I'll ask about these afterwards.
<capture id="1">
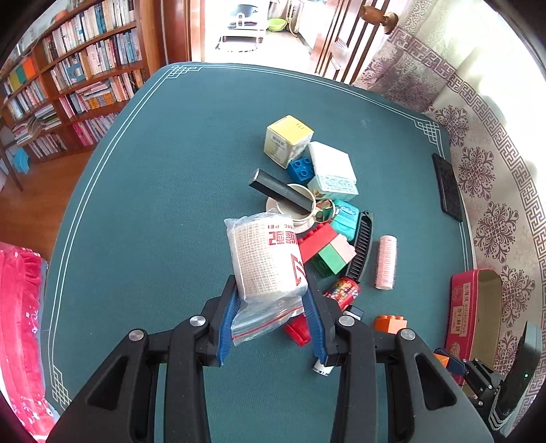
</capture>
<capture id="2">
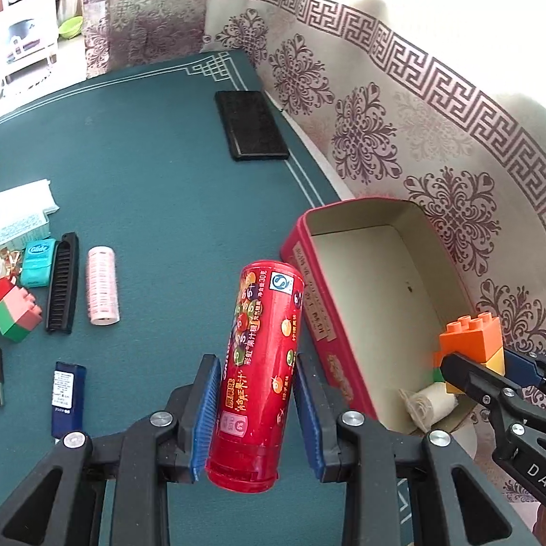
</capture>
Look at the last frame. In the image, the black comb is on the left.
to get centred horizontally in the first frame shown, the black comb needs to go left.
